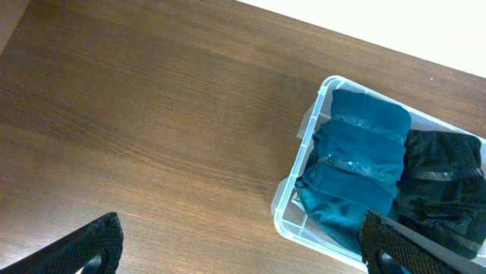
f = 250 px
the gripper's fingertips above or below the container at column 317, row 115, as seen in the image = Below.
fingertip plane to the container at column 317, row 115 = 31.5 cm.
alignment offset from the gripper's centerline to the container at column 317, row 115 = Right: 12.2 cm, down: 7.5 cm.
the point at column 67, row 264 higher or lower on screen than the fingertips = Lower.
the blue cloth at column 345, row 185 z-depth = 37.8 cm.
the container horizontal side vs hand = Right.
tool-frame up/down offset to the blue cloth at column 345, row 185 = Down: 16.0 cm.
